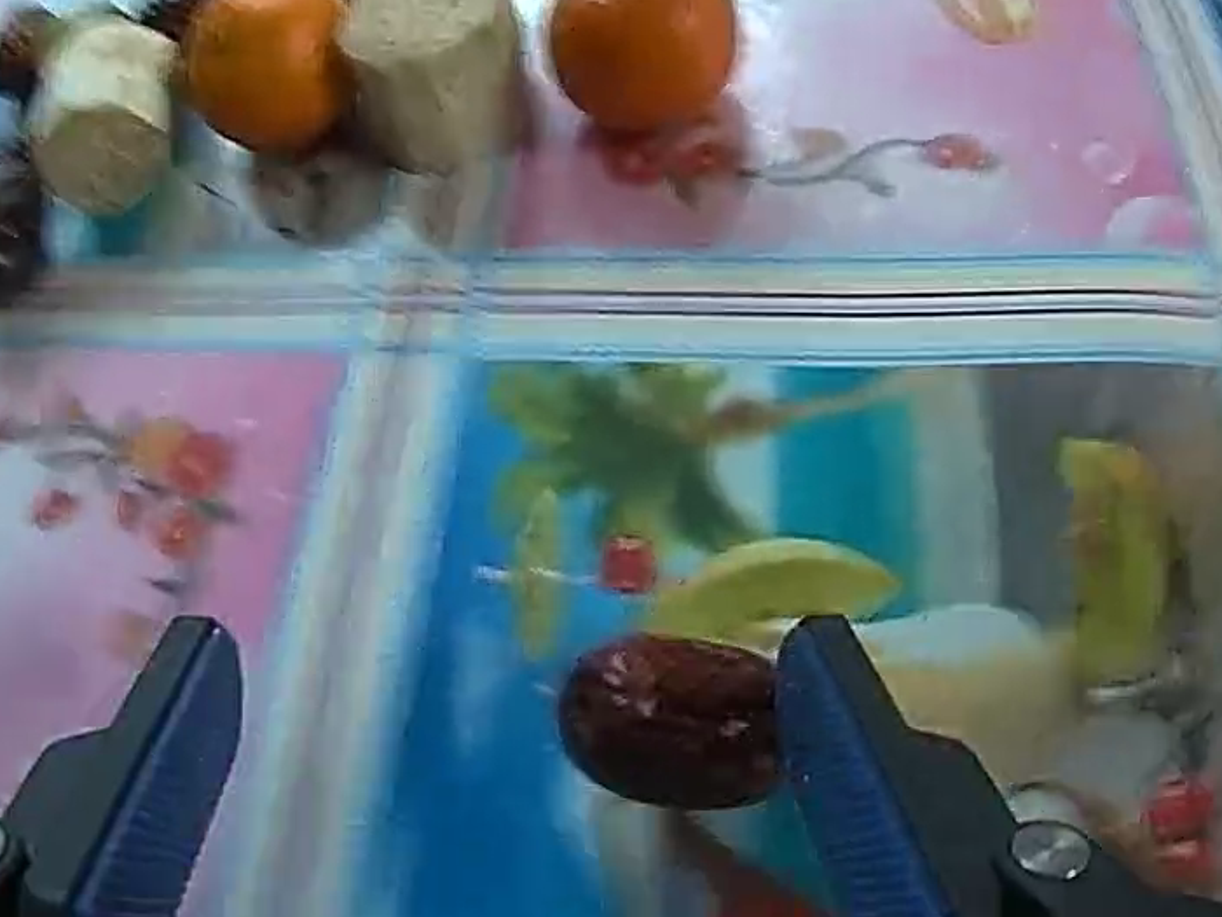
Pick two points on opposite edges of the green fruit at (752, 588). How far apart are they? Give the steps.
Actual size ~ 3.4 cm
Edges: (648, 607), (882, 566)
Size in the image = sqrt((882 - 648)**2 + (607 - 566)**2) = 238 px
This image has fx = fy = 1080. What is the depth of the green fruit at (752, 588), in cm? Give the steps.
Depth = focal length * actual size / size in the image = 1080 * 3.4 / 238 = 15.4 cm
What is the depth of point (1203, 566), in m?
0.130
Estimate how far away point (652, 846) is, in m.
0.130
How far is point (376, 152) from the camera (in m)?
0.209
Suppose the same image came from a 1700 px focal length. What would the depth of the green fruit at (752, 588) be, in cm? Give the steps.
Depth = focal length * actual size / size in the image = 1700 * 3.4 / 238 = 24.3 cm
